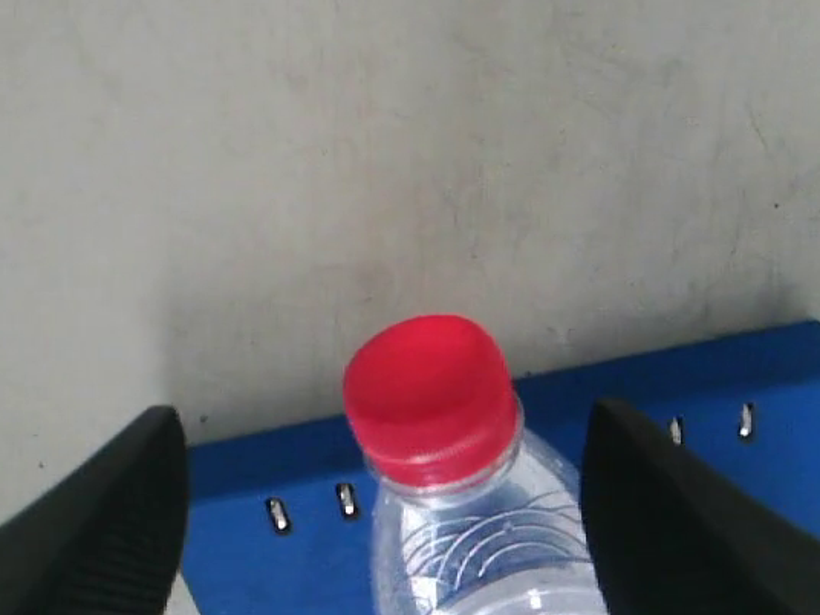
> how far r the fingers from the bottle at pixel column 481, row 563
51 millimetres
> What move in the plane normal to the approach direction makes the tool tip face the blue cover at pixel column 274, row 594 head-on?
31 millimetres to the left; 94 millimetres down
> How far in front of the end effector tip, along its axis, is the blue cover at pixel column 274, row 594?
68 millimetres
